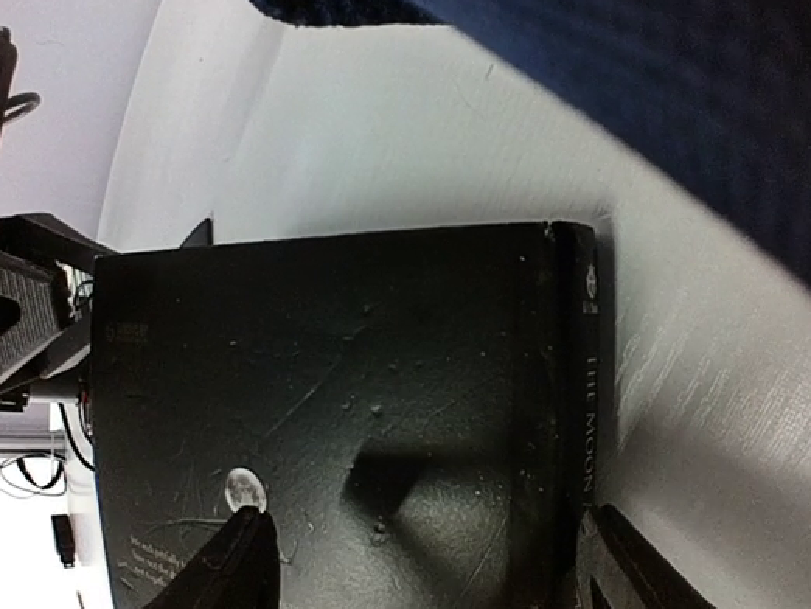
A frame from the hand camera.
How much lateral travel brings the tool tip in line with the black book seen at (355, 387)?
It comes to 0.020 metres to the left.
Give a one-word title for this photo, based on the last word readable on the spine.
Moon
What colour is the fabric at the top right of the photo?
dark navy blue
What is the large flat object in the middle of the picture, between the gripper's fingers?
a book
